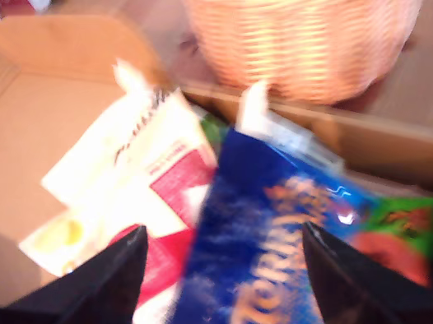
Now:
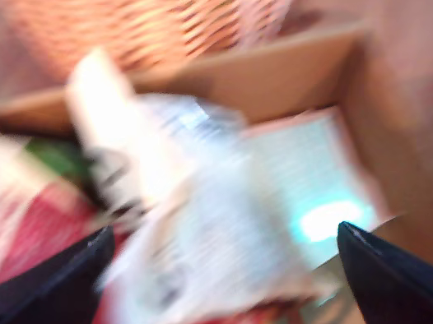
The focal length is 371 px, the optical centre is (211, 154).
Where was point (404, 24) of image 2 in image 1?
out of view
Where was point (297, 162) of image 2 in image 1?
hidden
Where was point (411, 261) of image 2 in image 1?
on the gripper
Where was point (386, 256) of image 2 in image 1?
on the gripper
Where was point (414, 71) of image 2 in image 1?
out of view
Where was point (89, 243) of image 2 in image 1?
on the gripper
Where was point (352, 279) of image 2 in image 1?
on the gripper
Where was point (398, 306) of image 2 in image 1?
on the gripper
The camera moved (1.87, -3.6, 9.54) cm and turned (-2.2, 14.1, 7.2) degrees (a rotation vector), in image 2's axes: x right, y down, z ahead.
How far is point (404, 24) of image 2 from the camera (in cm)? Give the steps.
Match in image 1: out of view, so can't triangulate
Depth by eye ≈ 26.6 cm
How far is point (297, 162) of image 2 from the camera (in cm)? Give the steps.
Match in image 1: hidden, so can't triangulate
Depth by eye ≈ 22.4 cm
